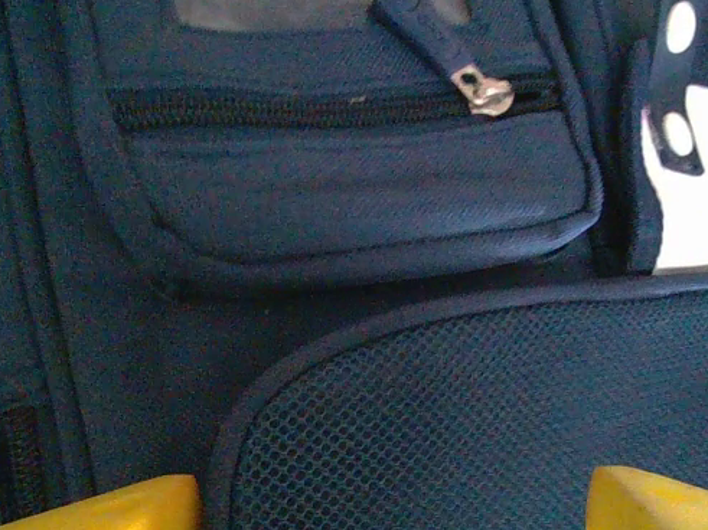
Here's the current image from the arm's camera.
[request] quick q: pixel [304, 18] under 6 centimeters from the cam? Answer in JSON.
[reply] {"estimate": false}
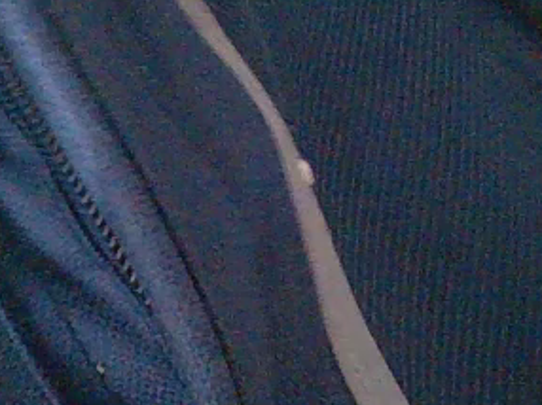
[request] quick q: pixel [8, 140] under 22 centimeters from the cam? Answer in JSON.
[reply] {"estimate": true}
